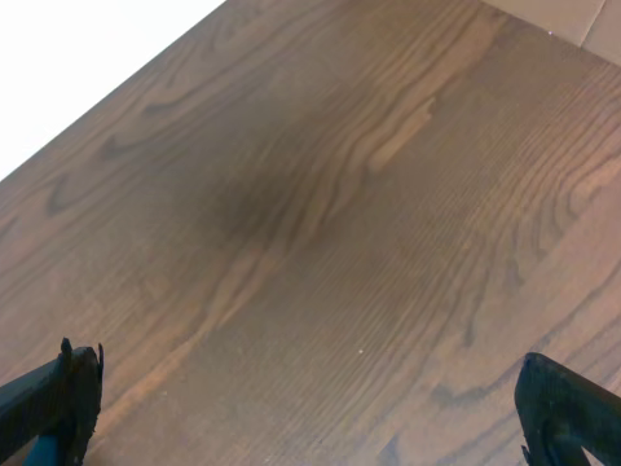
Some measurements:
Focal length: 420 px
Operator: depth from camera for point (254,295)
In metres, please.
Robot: Approx. 0.419 m.
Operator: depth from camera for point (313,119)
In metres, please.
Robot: Approx. 0.493 m.
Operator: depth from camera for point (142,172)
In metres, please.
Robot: Approx. 0.499 m.
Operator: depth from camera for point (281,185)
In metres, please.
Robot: Approx. 0.464 m.
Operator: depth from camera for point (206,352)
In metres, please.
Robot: Approx. 0.404 m.
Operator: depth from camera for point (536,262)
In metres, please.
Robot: Approx. 0.393 m.
